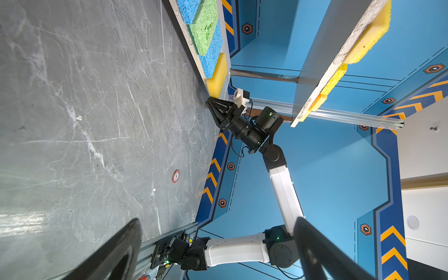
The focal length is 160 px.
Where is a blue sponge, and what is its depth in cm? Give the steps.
Location: (209, 60)
Edges: (203, 71), (219, 24)
Apparent size = sqrt((219 - 203)^2 + (71 - 24)^2) = 50 px
True size: about 12.4 cm
Distance from the camera = focal length * true size / apparent size = 160 * 12.4 / 50 = 39.7 cm
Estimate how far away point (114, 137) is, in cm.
26.8
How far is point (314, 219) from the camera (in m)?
0.77
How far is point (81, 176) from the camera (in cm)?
22.9
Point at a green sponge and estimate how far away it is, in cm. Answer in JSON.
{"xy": [203, 26], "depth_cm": 31.7}
